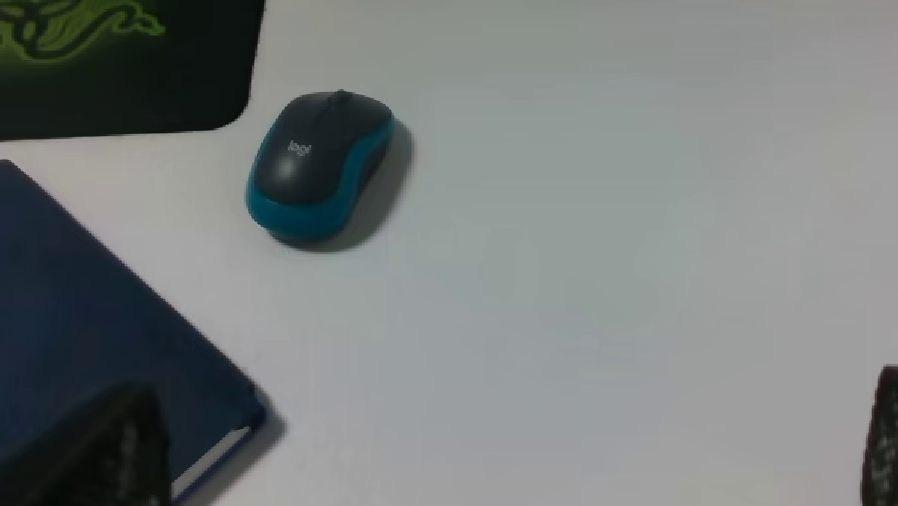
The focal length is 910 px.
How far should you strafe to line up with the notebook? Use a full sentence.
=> The sideways correction needed to align the end effector with the notebook is 182mm to the left.
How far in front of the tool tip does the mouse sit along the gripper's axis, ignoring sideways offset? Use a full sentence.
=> The gripper's remaining advance to be level with the mouse is 308mm.
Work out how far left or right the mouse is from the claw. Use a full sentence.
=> The lateral offset of the mouse from the gripper fingertips is 79mm to the left.
